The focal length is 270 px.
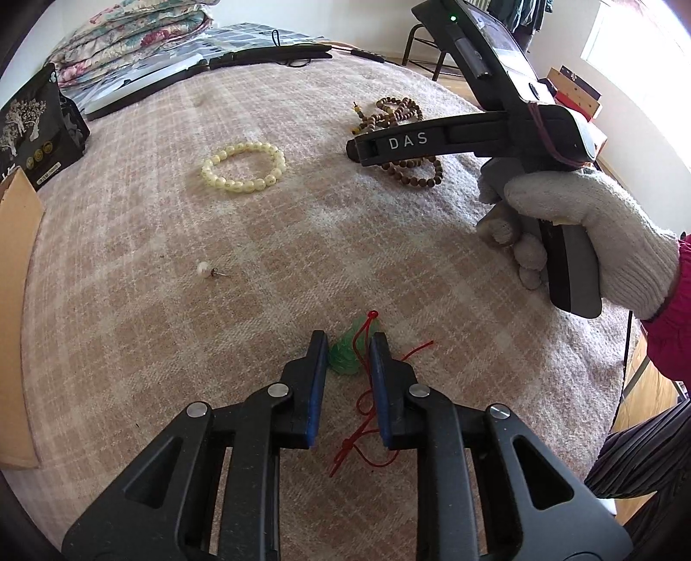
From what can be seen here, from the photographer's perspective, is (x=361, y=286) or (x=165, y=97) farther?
(x=165, y=97)

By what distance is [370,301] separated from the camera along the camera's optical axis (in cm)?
13.1

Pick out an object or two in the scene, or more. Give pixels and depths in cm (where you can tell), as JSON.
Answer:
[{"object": "cream bead bracelet", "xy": [244, 167]}, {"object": "green jade pendant", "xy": [346, 351], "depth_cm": 11.7}, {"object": "red cord", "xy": [367, 414]}, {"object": "pearl stud earring", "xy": [205, 271], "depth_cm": 12.3}, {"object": "pink plaid blanket", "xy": [173, 345], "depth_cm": 10.4}]

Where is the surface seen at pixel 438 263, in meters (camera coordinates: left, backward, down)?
(-0.054, -0.150, -0.005)

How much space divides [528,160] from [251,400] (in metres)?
0.148

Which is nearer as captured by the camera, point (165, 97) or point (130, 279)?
point (130, 279)

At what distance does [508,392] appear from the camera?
11.4cm

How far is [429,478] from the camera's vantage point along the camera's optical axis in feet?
0.138

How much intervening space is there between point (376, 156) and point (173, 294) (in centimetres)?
13.2

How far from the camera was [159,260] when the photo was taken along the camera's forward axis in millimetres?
125

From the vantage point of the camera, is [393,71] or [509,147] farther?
[393,71]

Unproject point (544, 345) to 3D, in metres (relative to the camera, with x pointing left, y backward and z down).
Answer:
(-0.126, -0.130, 0.046)

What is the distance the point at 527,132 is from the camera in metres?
0.087

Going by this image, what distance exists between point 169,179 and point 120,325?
4.48 inches

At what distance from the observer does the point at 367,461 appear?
3.64 inches

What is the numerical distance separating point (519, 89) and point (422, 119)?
17.9 cm

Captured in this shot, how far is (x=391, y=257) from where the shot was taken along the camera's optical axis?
0.147 metres

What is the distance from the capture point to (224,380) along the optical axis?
10.2 cm
